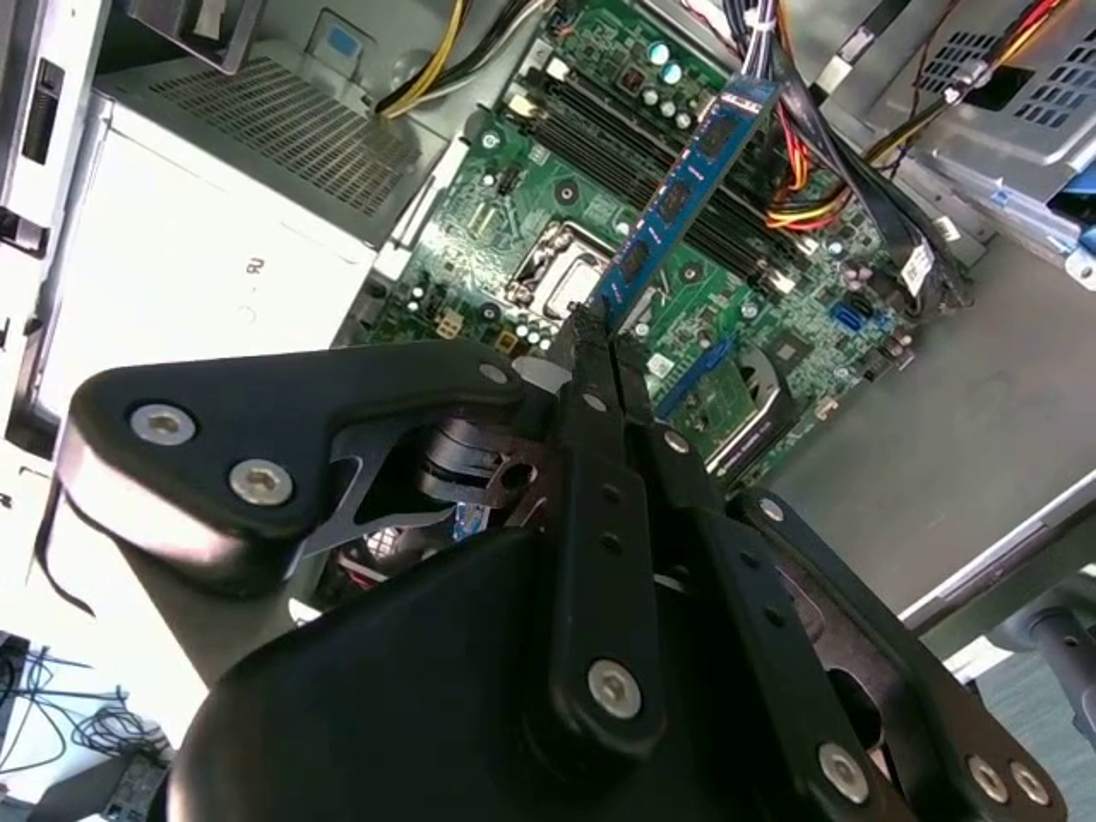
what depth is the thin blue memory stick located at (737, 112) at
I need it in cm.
16.0 centimetres
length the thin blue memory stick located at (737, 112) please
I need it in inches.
2.5 inches
